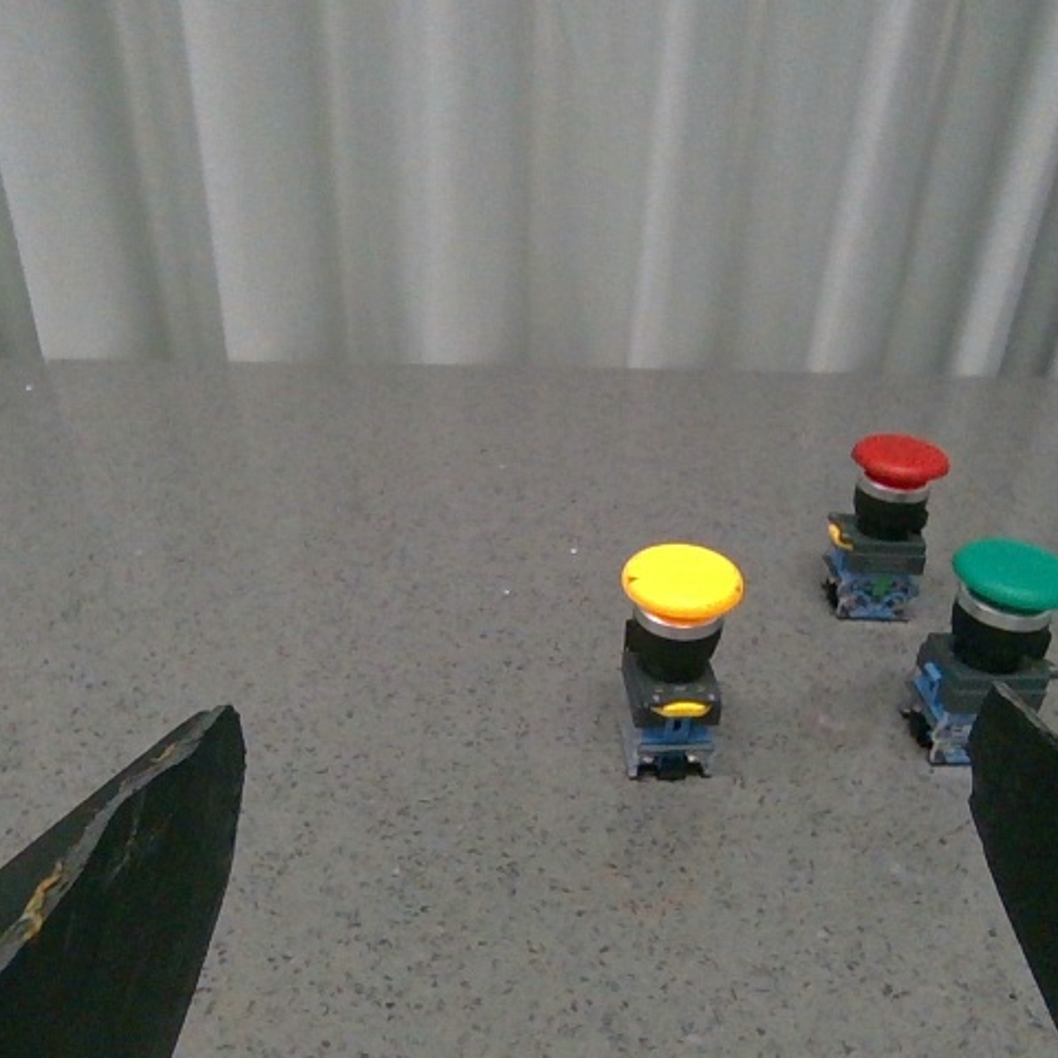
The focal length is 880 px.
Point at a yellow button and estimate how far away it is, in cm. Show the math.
Location: (679, 583)
Endpoints: (622, 583), (743, 583)
Size in the image = 743 - 622 = 121 px
Physical size ≈ 3.8 cm
Depth = focal length · physical size / size in the image = 880 · 3.8 / 121 = 27.6 cm
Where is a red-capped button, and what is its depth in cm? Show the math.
Location: (900, 461)
Endpoints: (858, 462), (948, 462)
Size in the image = 948 - 858 = 90 px
Physical size ≈ 3.6 cm
Depth = focal length · physical size / size in the image = 880 · 3.6 / 90 = 35.2 cm
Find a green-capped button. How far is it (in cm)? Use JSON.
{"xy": [1012, 574], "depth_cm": 28.7}
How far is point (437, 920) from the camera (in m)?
0.26
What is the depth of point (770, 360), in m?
0.70
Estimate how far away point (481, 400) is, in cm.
62.8
